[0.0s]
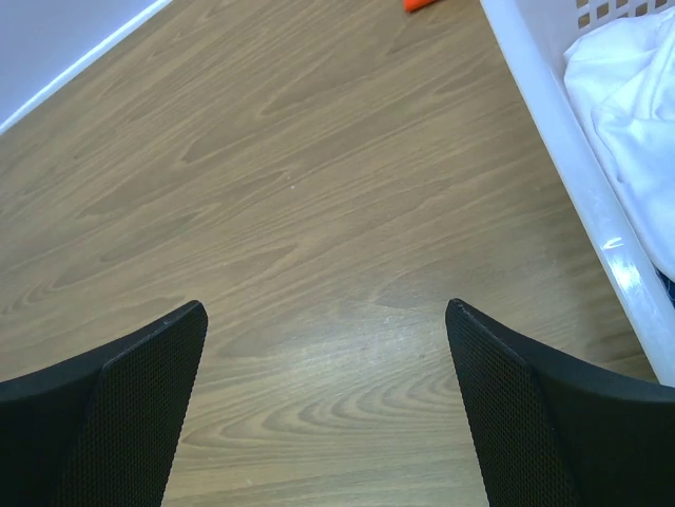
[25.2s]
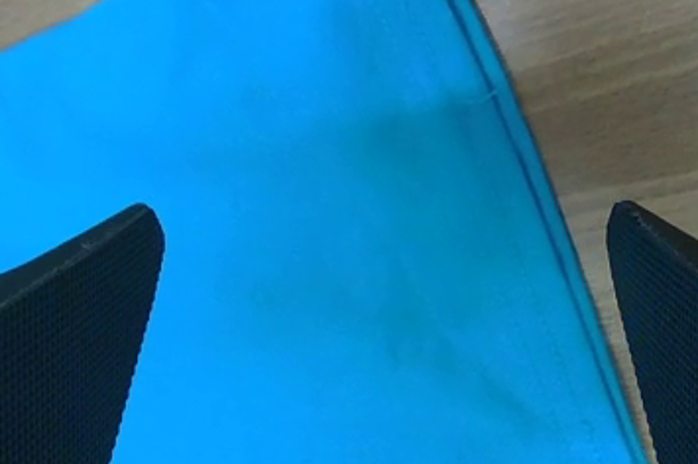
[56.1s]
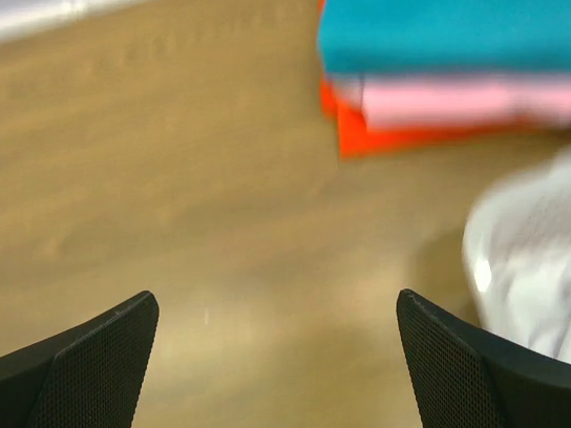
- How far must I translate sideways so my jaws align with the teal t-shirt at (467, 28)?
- 12.2 cm right
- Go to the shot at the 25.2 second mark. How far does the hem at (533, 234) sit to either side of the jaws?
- 3.9 cm right
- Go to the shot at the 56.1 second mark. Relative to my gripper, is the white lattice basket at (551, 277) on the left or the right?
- right
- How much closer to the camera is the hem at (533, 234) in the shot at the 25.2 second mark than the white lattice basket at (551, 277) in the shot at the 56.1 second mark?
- 6.9 cm
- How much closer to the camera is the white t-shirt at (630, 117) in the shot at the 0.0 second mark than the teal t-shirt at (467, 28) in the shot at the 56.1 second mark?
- 6.8 cm
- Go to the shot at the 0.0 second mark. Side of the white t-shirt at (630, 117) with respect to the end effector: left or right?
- right
